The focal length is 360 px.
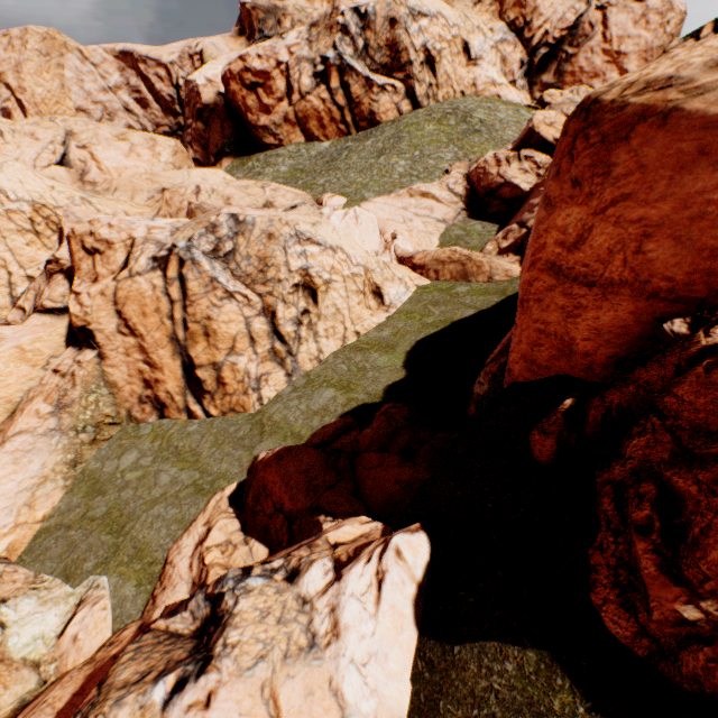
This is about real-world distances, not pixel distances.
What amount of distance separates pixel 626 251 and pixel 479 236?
79.1 feet

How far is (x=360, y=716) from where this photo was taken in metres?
4.21

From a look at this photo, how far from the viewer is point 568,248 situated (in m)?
5.09

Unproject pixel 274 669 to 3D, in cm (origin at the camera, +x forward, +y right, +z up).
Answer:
(421, -99, -364)

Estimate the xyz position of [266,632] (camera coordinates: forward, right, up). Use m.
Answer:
(4.57, -1.18, -3.47)

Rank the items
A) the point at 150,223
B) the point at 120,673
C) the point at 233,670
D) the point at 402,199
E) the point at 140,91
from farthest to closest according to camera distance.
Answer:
the point at 140,91, the point at 402,199, the point at 150,223, the point at 120,673, the point at 233,670

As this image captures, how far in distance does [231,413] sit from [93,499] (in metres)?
6.04

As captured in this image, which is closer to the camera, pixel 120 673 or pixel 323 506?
pixel 120 673

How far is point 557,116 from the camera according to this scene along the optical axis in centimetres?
2800

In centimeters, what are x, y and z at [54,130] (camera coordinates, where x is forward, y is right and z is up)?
(3859, -3274, 2454)

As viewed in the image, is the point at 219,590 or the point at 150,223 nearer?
the point at 219,590

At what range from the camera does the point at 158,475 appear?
14.4m

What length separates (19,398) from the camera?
16891 millimetres

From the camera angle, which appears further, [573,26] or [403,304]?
[573,26]

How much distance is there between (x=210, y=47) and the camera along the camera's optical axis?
58531mm

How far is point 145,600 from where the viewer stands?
33.9ft

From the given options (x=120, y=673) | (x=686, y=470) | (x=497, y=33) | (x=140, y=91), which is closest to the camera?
(x=686, y=470)

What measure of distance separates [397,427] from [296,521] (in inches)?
170

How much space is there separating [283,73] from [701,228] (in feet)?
191

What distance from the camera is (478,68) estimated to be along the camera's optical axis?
53062mm

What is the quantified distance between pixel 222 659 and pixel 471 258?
2093 centimetres

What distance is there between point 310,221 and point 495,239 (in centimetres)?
1239

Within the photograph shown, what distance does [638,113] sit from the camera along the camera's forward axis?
13.4ft
